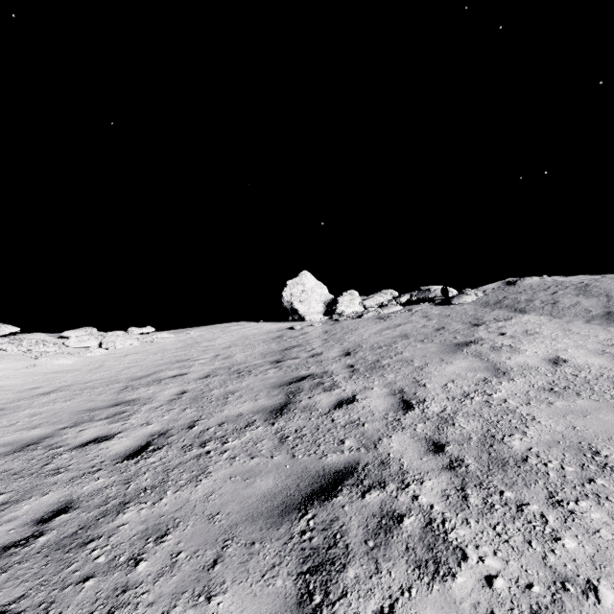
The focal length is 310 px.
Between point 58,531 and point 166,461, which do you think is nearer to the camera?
point 58,531

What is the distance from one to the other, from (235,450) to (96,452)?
2.24m

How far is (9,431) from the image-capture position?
5.70m

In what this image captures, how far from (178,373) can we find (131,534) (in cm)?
708

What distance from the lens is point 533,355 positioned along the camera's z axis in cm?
627

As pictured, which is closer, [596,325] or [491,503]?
[491,503]

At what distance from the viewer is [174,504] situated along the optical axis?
10.1 feet

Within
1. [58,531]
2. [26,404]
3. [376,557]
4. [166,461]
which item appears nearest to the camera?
[376,557]

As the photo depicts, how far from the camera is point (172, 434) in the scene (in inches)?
198

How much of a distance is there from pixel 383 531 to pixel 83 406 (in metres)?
7.18

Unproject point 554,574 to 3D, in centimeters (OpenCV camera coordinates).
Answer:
(151, 163, 187)

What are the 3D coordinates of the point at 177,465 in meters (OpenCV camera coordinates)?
(-1.67, 2.04, 3.95)

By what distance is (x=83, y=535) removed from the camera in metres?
2.78

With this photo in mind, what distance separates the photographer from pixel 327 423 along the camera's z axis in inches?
183

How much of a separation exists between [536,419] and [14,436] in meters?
8.23

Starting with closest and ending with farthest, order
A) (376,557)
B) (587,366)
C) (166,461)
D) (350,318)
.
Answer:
(376,557)
(166,461)
(587,366)
(350,318)

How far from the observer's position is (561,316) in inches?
354

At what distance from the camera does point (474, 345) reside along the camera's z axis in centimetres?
742

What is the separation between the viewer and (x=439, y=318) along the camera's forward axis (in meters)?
11.5

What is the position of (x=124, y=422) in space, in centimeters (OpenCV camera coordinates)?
(-340, 215, 570)

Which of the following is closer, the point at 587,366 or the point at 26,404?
the point at 587,366

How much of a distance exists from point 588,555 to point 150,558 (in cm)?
307

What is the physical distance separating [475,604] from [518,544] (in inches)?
24.6
